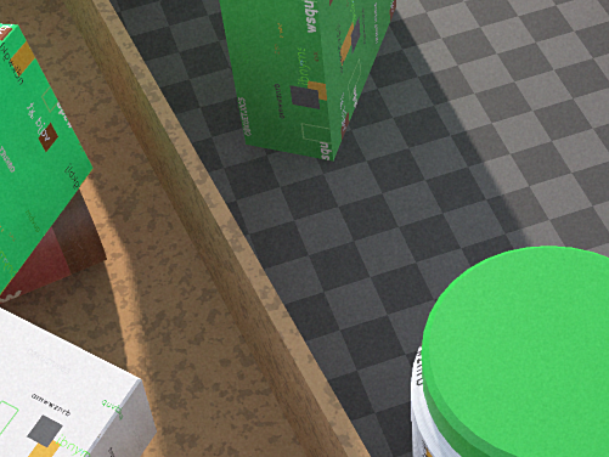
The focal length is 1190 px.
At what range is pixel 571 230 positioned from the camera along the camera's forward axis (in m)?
0.483

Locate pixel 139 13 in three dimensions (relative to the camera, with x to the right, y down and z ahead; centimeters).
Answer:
(-8.0, -10.4, 58.7)

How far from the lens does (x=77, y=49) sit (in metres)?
0.570

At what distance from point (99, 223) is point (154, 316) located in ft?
0.183

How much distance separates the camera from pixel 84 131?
1.759 feet

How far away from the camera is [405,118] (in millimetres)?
529

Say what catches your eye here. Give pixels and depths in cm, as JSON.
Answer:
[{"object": "jar", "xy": [550, 399], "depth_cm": 30.2}]

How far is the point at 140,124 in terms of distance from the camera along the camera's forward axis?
19.55 inches

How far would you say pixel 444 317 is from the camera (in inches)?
12.61

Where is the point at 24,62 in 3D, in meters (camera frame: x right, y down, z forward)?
(-0.094, -0.056, 0.405)

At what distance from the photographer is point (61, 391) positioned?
0.351 m

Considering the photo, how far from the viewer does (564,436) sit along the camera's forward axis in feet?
0.968
